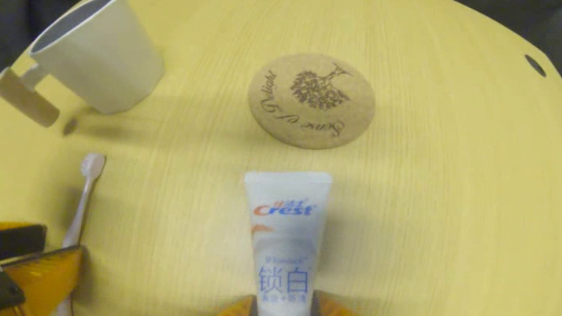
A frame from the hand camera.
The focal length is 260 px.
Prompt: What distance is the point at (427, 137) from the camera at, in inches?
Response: 6.6 in

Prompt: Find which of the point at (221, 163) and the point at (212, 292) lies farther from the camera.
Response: the point at (221, 163)

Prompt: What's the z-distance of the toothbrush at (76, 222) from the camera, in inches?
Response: 5.7 in

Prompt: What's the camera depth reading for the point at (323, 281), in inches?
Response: 5.3 in

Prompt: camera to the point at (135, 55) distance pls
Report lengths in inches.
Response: 5.8 in

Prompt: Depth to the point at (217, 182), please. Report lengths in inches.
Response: 6.2 in

